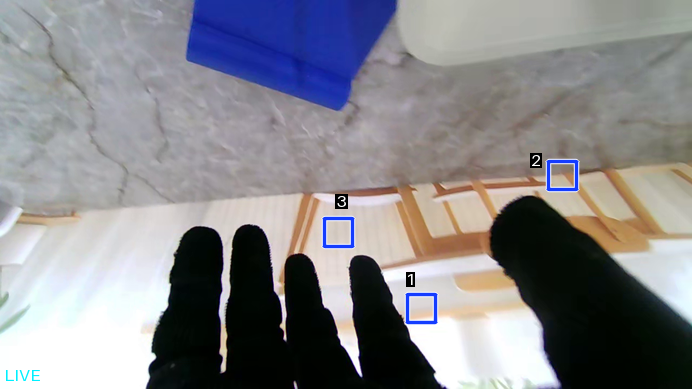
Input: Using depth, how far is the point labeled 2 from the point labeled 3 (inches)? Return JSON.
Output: {"answer_in": 12.4}
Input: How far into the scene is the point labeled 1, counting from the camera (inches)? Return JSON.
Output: {"answer_in": 12.1}
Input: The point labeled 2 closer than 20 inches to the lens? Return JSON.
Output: {"answer": true}
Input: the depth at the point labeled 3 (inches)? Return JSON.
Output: {"answer_in": 15.0}
